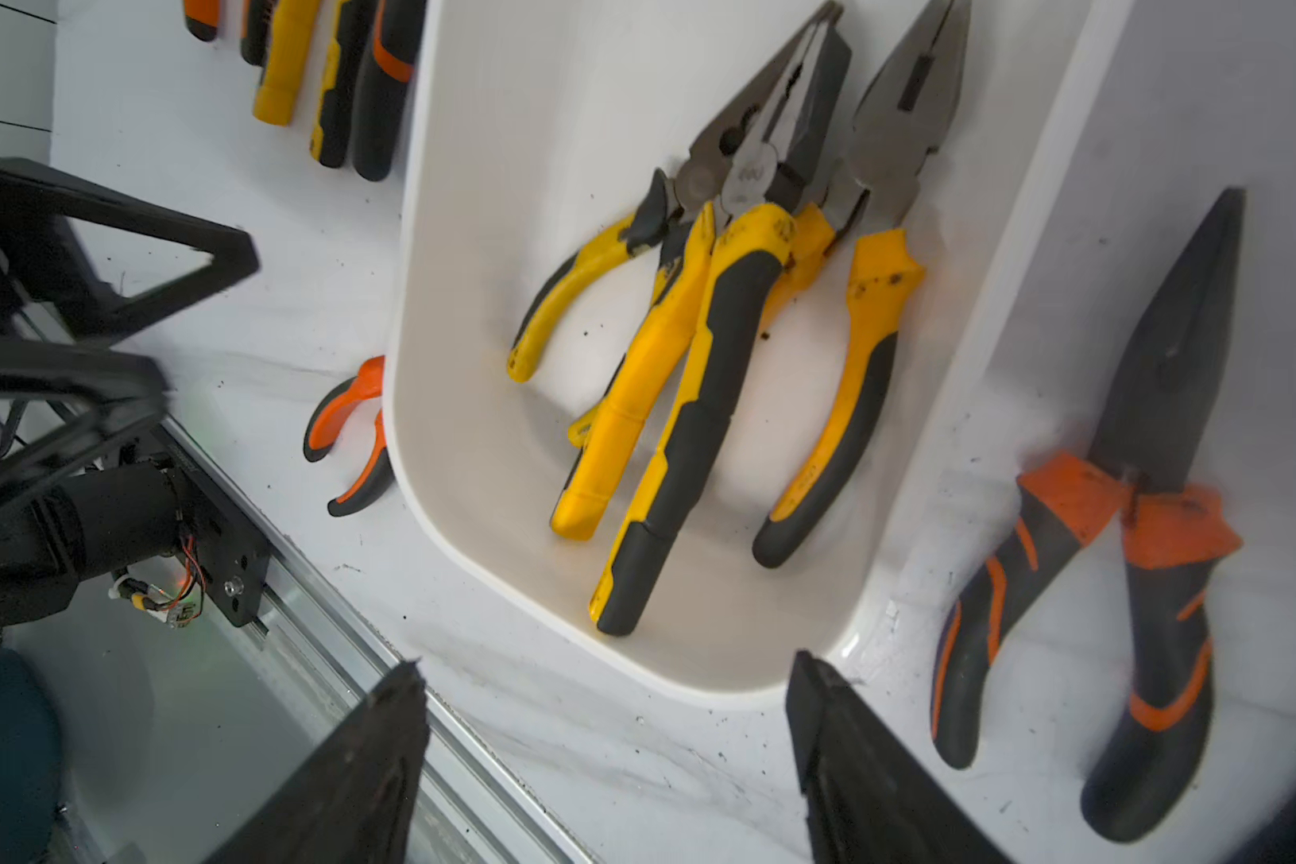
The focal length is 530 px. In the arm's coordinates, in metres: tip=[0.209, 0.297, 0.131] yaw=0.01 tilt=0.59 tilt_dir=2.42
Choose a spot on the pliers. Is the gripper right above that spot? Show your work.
Pliers: at (1132, 474)
Spot straight below the gripper: (751, 511)
Error right in the image ≈ 0.100 m
Error up in the image ≈ 0.028 m
Image right, in the arm's axes = (cos(yaw), sin(yaw)) = (cos(0.01), sin(0.01)) = (1.000, 0.010)
Image up, in the arm's axes = (-sin(yaw), cos(yaw)) = (-0.010, 1.000)
Move = error right · image right + error up · image up = 0.100 · (1.000, 0.010) + 0.028 · (-0.010, 1.000) = (0.100, 0.029) m
Target = tip + move = (0.209, 0.297) + (0.100, 0.029) = (0.309, 0.326) m
Length of the move = √(0.100² + 0.029²) = 0.104 m
Lined up (within 0.02 m)? 0.104 ≥ 0.02, so no
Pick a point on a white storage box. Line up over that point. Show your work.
White storage box: at (602, 24)
Spot straight below the gripper: (751, 511)
Error right in the image ≈ -0.059 m
Error up in the image ≈ 0.172 m
Image right, in the arm's axes = (cos(yaw), sin(yaw)) = (cos(0.01), sin(0.01)) = (1.000, 0.010)
Image up, in the arm's axes = (-sin(yaw), cos(yaw)) = (-0.010, 1.000)
Move = error right · image right + error up · image up = -0.059 · (1.000, 0.010) + 0.172 · (-0.010, 1.000) = (-0.061, 0.171) m
Target = tip + move = (0.209, 0.297) + (-0.061, 0.171) = (0.148, 0.468) m
Length of the move = √((-0.061)² + 0.171²) = 0.182 m
Already lined up (within 0.02 m)? 0.182 ≥ 0.02, so no
